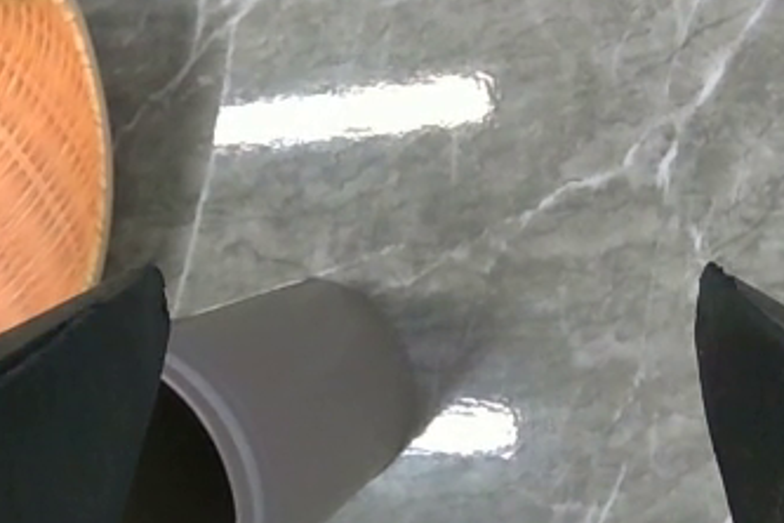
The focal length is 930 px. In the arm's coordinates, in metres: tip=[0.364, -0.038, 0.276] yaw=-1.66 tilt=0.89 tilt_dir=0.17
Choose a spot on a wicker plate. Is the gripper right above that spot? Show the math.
Wicker plate: pixel (17, 123)
Spot straight below the gripper: (636, 204)
Offset right in the picture: about -0.320 m
Offset up in the picture: about 0.037 m
Picture right, in the arm's axes = (cos(yaw), sin(yaw)) = (cos(-1.66), sin(-1.66)) = (-0.089, -0.996)
Picture up, in the arm's axes = (-sin(yaw), cos(yaw)) = (0.996, -0.089)
Move = offset right * picture right + offset up * picture up = -0.320 * (-0.089, -0.996) + 0.037 * (0.996, -0.089) = (0.065, 0.315) m
Target = tip + move = (0.364, -0.038) + (0.065, 0.315) = (0.429, 0.277) m
Length of the move = sqrt(0.065^2 + 0.315^2) = 0.322 m
Lined up (within 0.02 m)? 0.322 >= 0.02, so no
